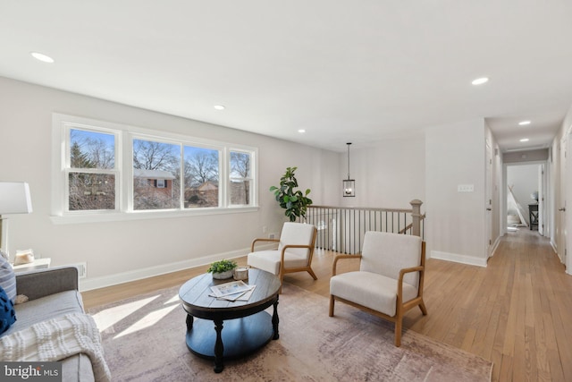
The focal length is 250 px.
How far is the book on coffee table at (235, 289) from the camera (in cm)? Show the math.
Edge pixels: (210, 289), (255, 286)
True span ≈ 38.5 cm
Apparent span = √((255 − 210)² + (289 − 286)²) = 45 px
Depth = focal length × true span ÷ apparent span = 250 × 38.5 ÷ 45 = 213.9 cm
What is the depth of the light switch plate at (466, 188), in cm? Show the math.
Edge pixels: (457, 188), (474, 188)
True span ≈ 29.3 cm
Apparent span = 474 − 457 = 17 px
Depth = focal length × true span ÷ apparent span = 250 × 29.3 ÷ 17 = 430.9 cm
